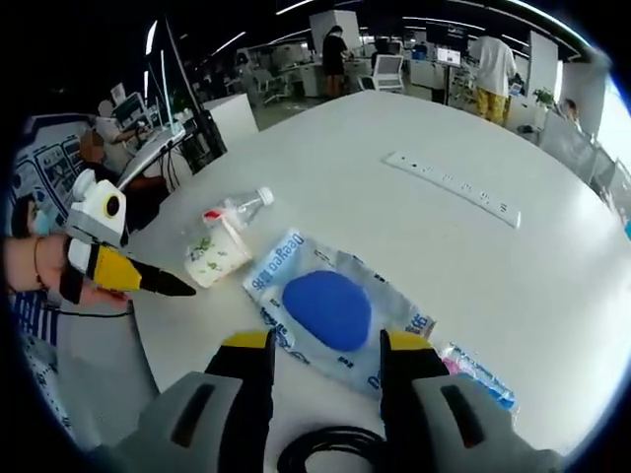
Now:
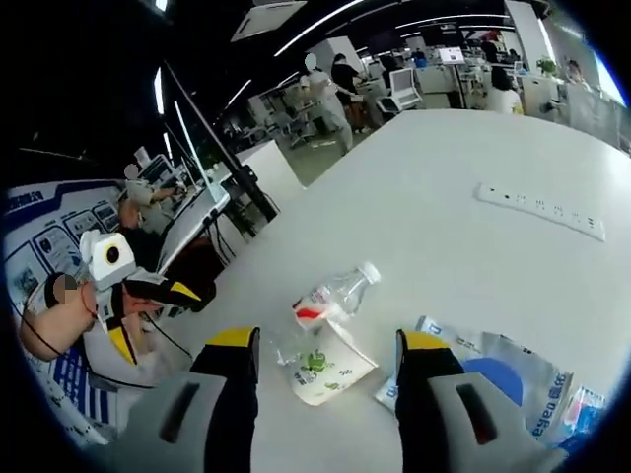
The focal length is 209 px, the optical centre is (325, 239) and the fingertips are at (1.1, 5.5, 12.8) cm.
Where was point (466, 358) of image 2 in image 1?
[320, 268]
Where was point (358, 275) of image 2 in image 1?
[256, 195]
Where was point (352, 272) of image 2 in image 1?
[253, 193]
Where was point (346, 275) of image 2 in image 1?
[249, 194]
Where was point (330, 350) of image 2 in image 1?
[217, 237]
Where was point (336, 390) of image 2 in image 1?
[215, 271]
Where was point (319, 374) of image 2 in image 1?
[205, 253]
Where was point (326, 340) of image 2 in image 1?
[216, 231]
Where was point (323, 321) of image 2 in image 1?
[219, 220]
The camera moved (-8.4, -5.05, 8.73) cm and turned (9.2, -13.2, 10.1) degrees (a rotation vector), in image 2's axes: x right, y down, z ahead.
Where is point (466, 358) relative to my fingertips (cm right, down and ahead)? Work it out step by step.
Match in image 1: (320, 268)
Lens distortion: too large to triangulate
Depth by eye: about 15.0 cm
Right of the camera: about 14.4 cm
Down from the camera: about 12.1 cm
Offset = (right, down, depth) - fingertips = (14.4, 12.1, 15.0) - (1.1, 5.5, 12.8) = (13.3, 6.6, 2.2) cm
Would closing now pinch that exact spot? no
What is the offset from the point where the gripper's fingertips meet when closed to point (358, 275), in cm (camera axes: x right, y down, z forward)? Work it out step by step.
Match in image 1: (256, 195)
Lens distortion: too large to triangulate
Depth by eye: about 25.4 cm
Right of the camera: about 4.1 cm
Down from the camera: about 4.5 cm
Offset = (right, down, depth) - fingertips = (4.1, 4.5, 25.4) - (1.1, 5.5, 12.8) = (3.0, -1.0, 12.6) cm
Would closing now pinch that exact spot? no
